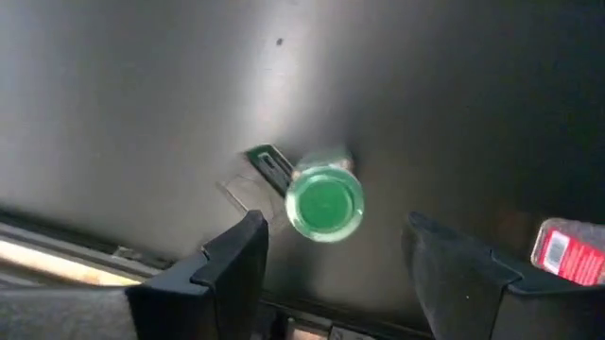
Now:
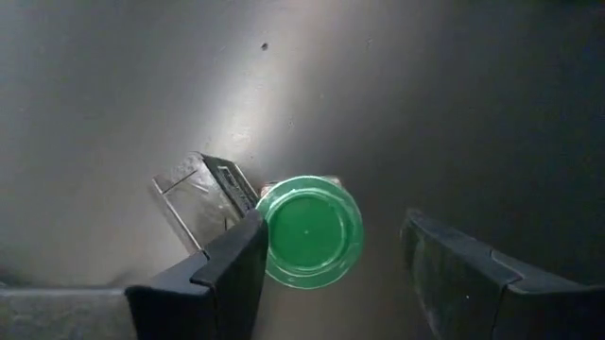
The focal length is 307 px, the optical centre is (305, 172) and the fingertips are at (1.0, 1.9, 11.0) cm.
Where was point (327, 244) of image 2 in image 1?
[342, 215]
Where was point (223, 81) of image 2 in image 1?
[250, 78]
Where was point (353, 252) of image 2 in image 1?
[358, 216]
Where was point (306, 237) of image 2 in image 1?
[325, 209]
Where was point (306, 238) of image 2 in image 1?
[325, 210]
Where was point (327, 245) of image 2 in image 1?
[342, 215]
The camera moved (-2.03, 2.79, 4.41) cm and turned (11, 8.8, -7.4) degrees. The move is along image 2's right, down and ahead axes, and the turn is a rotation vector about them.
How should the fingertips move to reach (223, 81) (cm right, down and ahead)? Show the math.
Match in image 1: (250, 78)
Lens distortion: small
Corrected for the turn = (250, 78) rotated by (-11, -8.8, 7.4) degrees = (212, 128)
Parallax in y = 128 - 81 = 47 px
Pixels from centre = 128 - 172 = -44 px
Depth = (focal length × move down - pixels from centre × move ahead) / parallax = (307 × 2.79 - (-44) × 4.41) / 47 = (856.53 - (-194.04)) / 47 = 1050.57 / 47 = 22.4 cm
Right of the camera = (x - centre x) × depth / focal length = (223 - 305) × 22.4 / 307 = -6.0 cm
Down from the camera = (y - centre y) × depth / focal length = (81 - 172) × 22.4 / 307 = -6.6 cm
Offset = (right, down, depth) - fingertips = (-6.0, -6.6, 22.4) - (1.0, 1.9, 11.0) = (-7.0, -8.5, 11.4) cm
Between the fingers? no
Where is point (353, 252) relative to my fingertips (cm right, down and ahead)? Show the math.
Match in image 1: (358, 216)
Lens distortion: small
Corrected for the turn = (358, 216) rotated by (-11, -8.8, 7.4) degrees = (302, 281)
Parallax in x = 302 - 353 = -51 px
Pixels from centre = 302 - 305 = -3 px
Depth = (focal length × move right - pixels from centre × move ahead) / parallax = (307 × (-2.03) - (-3) × 4.41) / (-51) = (-623.21 - (-13.23)) / (-51) = -609.98 / (-51) = 12.0 cm
Right of the camera = (x - centre x) × depth / focal length = (353 - 305) × 12.0 / 307 = 1.9 cm
Down from the camera = (y - centre y) × depth / focal length = (252 - 172) × 12.0 / 307 = 3.1 cm
Offset = (right, down, depth) - fingertips = (1.9, 3.1, 12.0) - (1.0, 1.9, 11.0) = (0.9, 1.2, 1.0) cm
Between the fingers? maybe
